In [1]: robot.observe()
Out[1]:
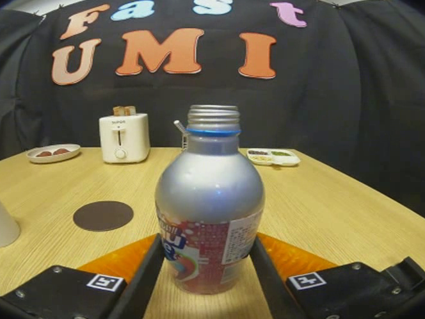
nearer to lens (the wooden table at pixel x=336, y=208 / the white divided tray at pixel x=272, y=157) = wooden table
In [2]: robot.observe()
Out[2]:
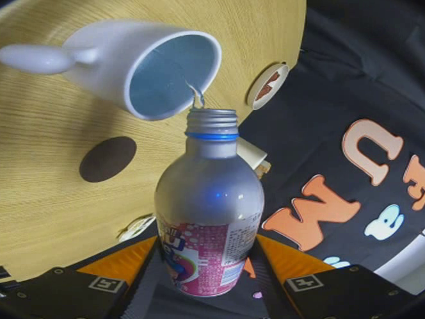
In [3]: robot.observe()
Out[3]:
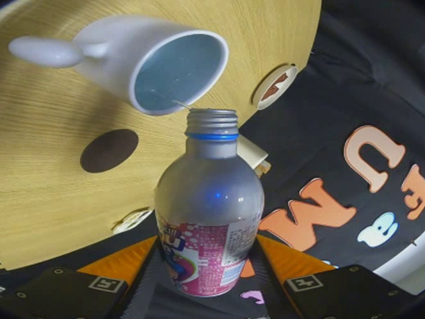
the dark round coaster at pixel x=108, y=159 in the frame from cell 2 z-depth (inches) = 11.2
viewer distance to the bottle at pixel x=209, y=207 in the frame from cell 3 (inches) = 3.9
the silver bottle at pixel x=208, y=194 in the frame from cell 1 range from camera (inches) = 4.0
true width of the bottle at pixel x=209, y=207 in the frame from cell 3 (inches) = 2.5
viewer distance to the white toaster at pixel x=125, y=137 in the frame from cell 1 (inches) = 20.8
